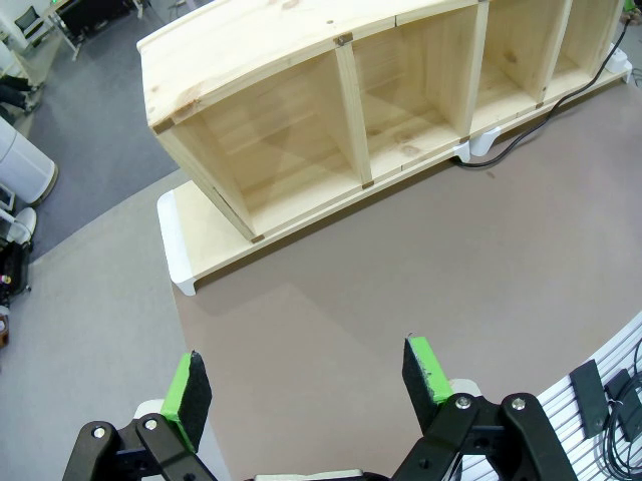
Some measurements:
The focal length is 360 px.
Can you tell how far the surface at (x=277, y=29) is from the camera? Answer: 33.3cm
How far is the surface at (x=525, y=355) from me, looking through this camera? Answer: 46.4cm
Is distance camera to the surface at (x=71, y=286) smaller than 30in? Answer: nope
